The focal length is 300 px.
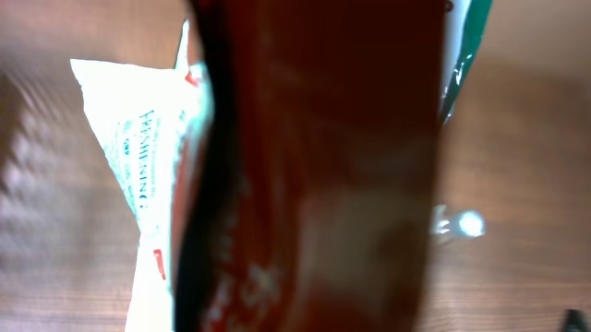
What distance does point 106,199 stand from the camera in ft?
1.224

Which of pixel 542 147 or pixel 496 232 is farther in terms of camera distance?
pixel 542 147

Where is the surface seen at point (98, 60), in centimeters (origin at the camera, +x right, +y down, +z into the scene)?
(-27.4, -14.8, 41.2)

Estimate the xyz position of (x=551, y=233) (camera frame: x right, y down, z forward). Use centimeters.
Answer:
(54.0, 14.2, 62.6)

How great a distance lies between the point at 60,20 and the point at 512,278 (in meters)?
0.856

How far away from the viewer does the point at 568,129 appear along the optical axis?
2.429 feet

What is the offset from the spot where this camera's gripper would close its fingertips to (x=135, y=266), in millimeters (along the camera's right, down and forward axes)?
(-196, 90, 270)

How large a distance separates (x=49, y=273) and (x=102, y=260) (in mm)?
52

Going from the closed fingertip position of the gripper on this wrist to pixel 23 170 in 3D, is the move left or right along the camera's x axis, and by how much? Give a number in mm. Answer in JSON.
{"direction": "left", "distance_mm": 323}

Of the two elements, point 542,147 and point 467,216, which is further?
point 542,147

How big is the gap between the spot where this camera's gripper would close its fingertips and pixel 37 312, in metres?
0.385

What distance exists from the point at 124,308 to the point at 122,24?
0.390 metres

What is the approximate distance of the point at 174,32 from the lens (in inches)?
18.08

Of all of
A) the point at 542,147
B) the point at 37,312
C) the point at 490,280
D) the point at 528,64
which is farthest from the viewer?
the point at 528,64

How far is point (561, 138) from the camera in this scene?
0.722 meters

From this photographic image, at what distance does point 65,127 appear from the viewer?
378mm

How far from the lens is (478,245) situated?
55.2 cm

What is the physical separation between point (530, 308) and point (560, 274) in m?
0.121

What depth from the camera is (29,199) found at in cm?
34.7

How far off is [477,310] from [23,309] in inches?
25.55

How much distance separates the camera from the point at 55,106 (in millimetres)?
380

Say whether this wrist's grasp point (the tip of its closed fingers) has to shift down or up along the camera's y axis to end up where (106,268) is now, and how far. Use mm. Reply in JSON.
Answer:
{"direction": "down", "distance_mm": 89}

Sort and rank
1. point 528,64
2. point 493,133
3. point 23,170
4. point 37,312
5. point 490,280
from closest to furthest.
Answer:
1. point 37,312
2. point 23,170
3. point 490,280
4. point 493,133
5. point 528,64

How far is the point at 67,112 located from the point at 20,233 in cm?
15.5

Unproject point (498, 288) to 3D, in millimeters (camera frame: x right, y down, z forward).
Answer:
(369, 223, 542)

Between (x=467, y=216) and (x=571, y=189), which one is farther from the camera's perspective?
(x=571, y=189)

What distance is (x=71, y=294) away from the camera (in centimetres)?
33.8
